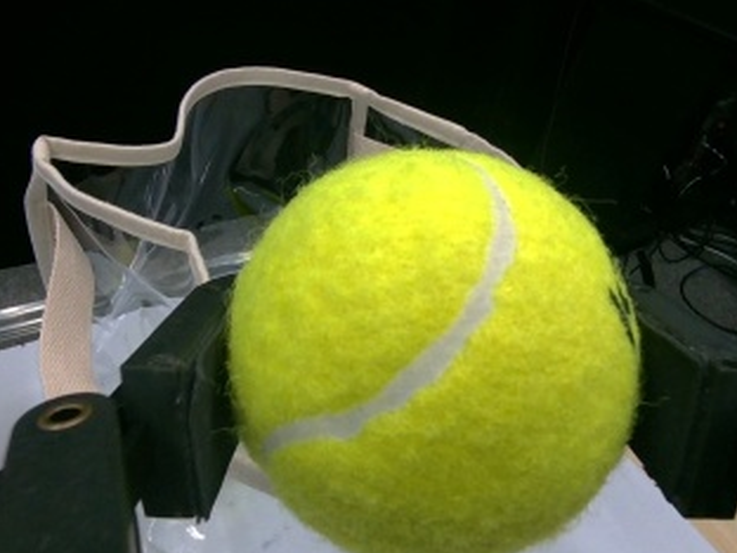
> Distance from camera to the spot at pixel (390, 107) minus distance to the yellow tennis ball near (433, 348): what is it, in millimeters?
246
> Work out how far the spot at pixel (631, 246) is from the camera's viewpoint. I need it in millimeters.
1586
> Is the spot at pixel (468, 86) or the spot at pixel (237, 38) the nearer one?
spot at pixel (237, 38)
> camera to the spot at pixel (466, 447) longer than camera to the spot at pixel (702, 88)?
no
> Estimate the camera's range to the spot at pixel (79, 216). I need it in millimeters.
248
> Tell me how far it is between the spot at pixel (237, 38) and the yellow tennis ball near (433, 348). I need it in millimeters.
1064
